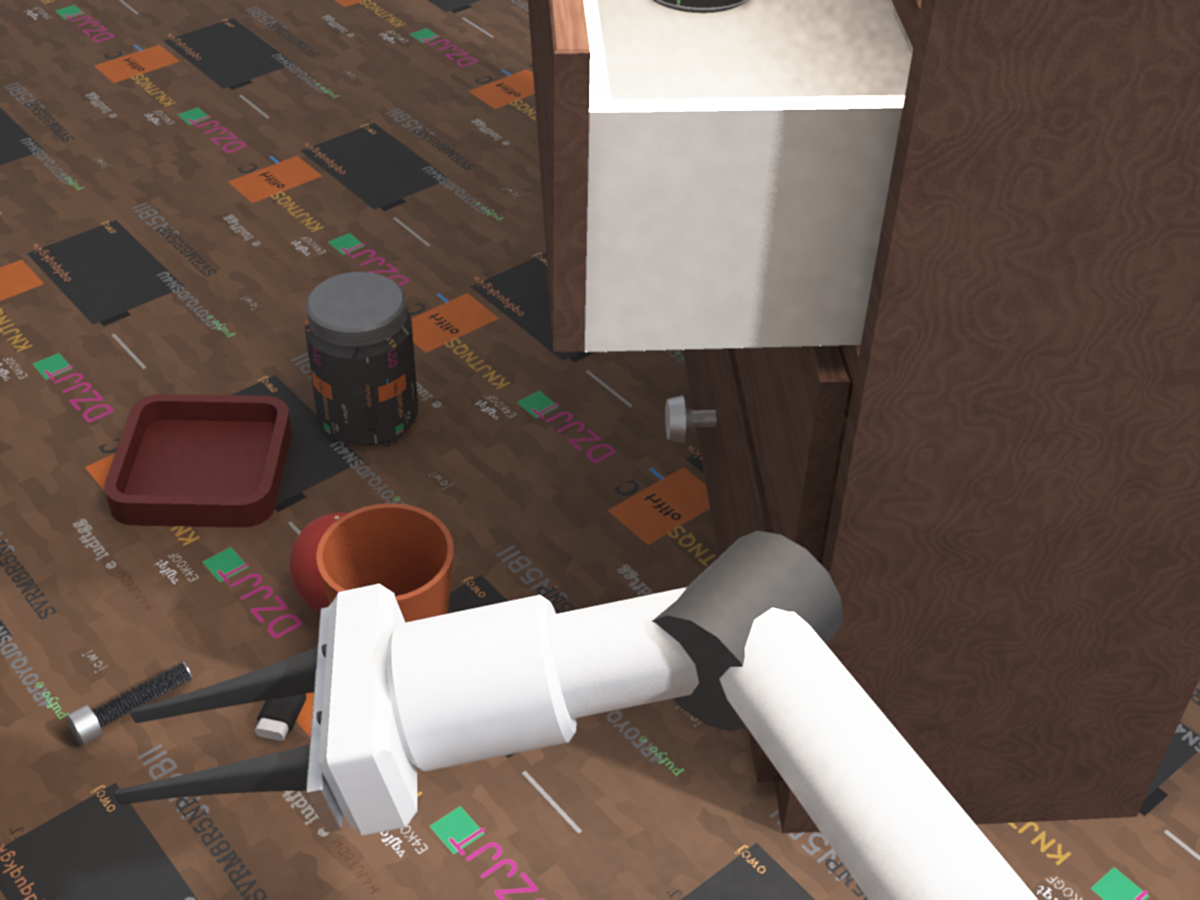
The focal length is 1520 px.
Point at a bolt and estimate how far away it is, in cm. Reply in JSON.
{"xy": [121, 705], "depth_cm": 81.4}
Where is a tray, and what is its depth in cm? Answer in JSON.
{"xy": [199, 461], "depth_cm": 96.8}
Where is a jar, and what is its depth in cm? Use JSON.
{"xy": [361, 358], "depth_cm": 93.1}
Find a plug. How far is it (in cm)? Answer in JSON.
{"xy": [279, 716], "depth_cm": 81.1}
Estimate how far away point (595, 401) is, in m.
1.02
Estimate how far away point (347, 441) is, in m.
0.98
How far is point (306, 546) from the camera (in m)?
0.85
